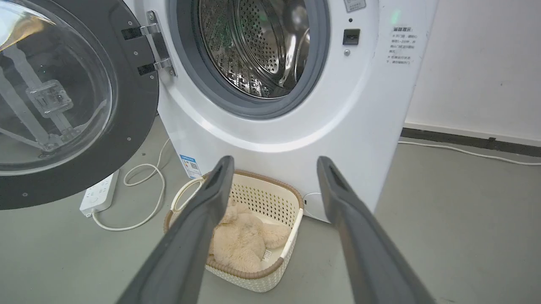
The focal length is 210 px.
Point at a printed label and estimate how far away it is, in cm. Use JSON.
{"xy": [403, 45], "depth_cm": 26.7}
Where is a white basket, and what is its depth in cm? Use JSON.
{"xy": [273, 199], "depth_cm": 56.8}
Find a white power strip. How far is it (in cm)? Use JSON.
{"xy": [96, 202], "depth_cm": 72.1}
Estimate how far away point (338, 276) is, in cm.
48.4
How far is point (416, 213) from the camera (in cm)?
58.9
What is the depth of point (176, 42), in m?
0.453
